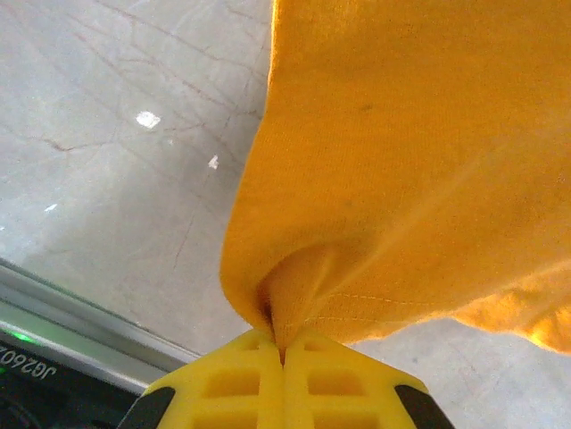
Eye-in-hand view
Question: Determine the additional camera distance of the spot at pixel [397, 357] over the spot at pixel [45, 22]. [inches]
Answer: 2.3 in

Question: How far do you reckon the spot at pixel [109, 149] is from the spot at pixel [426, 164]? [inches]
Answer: 3.7 in

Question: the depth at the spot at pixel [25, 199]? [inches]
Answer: 4.6 in

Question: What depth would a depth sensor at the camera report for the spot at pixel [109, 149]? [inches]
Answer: 4.2 in

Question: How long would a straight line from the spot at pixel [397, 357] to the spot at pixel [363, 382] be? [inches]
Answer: 3.6 in

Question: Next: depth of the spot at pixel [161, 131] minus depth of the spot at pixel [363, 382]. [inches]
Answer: 1.4 in

